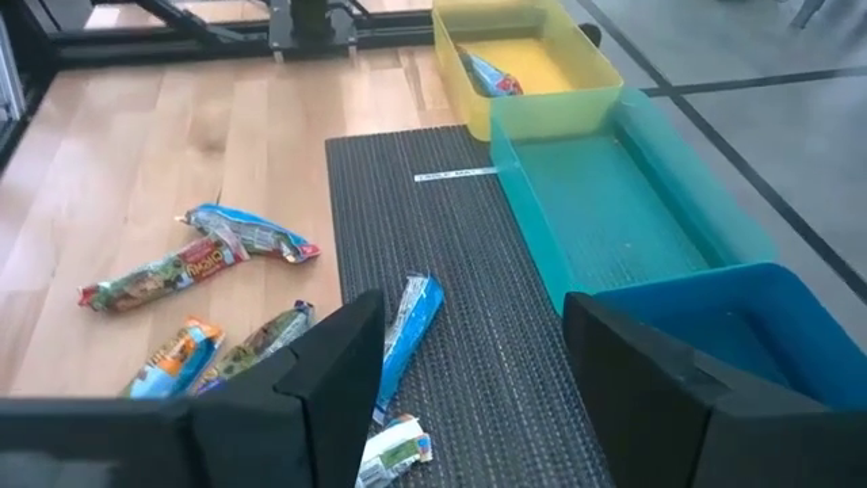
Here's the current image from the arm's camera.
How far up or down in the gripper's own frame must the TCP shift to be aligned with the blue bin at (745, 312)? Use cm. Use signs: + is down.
13.8

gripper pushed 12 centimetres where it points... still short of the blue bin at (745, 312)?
Yes

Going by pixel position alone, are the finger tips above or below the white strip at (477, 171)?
Below

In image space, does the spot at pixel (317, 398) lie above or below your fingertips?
Below

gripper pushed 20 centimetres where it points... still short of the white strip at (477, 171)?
Yes

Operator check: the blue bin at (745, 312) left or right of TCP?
right

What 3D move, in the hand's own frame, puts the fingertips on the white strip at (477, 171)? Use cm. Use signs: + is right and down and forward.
[4.0, 4.5, 40.9]

